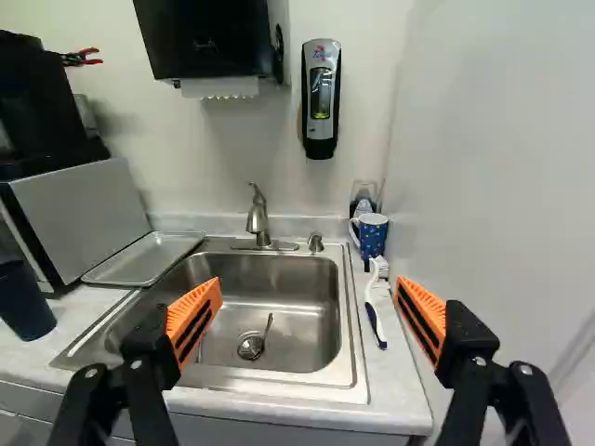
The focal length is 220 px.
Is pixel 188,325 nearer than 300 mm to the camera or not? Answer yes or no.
yes
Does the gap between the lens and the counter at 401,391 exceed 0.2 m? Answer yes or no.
yes
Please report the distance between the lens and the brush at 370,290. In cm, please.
approximately 57.8 cm
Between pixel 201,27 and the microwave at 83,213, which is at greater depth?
the microwave at 83,213
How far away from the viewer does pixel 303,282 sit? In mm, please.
approximately 798 mm
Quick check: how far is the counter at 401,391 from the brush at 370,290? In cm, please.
approximately 23.3 cm
